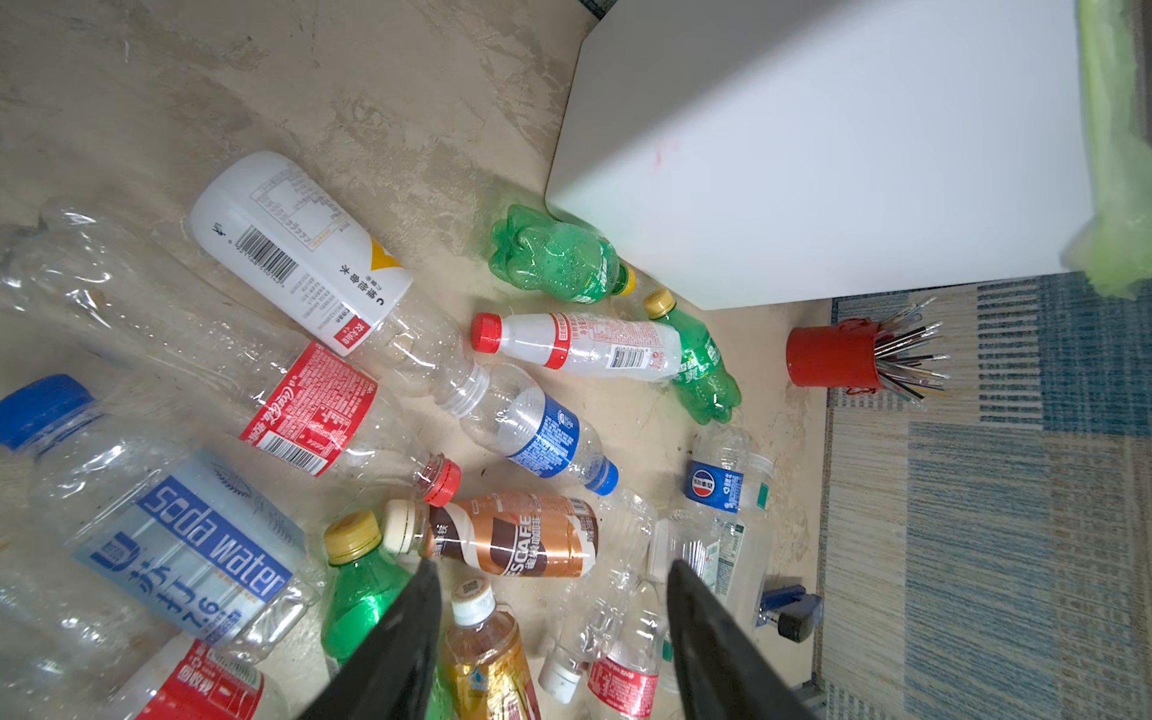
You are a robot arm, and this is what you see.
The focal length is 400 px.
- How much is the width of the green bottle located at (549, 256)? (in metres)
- 0.056 metres.
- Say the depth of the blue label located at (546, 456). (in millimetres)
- 310 millimetres.
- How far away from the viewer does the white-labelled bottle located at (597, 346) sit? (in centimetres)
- 34.6 centimetres.
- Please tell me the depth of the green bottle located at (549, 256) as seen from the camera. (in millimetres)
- 317 millimetres.
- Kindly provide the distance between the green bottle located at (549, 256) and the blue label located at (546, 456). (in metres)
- 0.145 metres.
